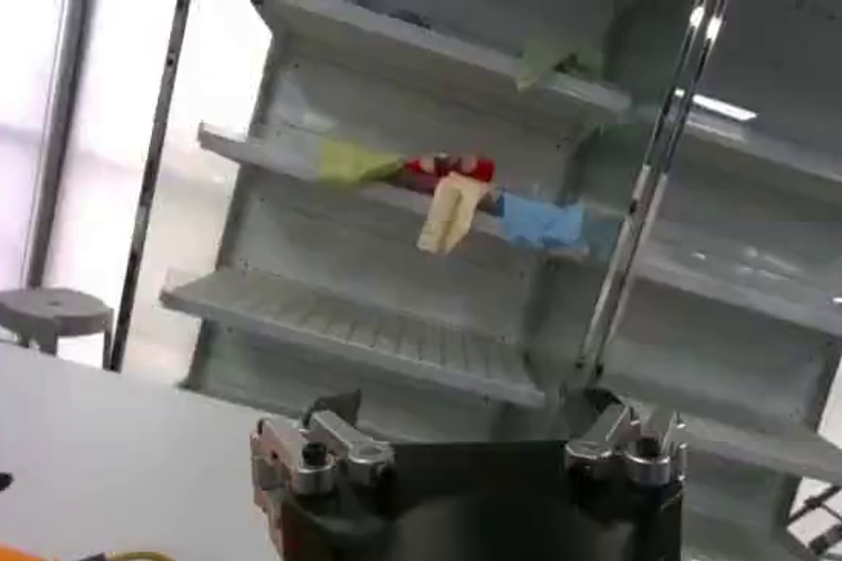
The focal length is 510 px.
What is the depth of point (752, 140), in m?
1.132
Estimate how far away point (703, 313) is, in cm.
150.2
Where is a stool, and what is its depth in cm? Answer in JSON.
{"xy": [45, 314], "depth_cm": 138.9}
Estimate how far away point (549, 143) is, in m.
1.464
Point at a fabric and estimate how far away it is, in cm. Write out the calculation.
Position in the image: (462, 190)
Endpoints: (431, 252), (467, 178)
Span in pixels = √((467 - 431)² + (252 - 178)²) = 82 px
Actual span ≈ 18.1 cm
Depth = focal length × actual span / span in pixels = 510 × 18.1 / 82 = 112.6 cm
